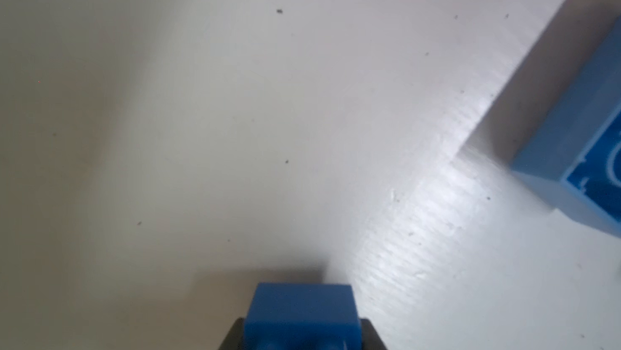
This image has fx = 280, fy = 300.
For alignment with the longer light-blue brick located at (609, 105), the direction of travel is right.
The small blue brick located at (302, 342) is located 0.02 m from the end effector's fingertips.
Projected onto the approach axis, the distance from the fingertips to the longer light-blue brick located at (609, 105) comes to 0.01 m.
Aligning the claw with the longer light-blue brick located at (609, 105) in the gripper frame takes 0.08 m right and 0.07 m up.
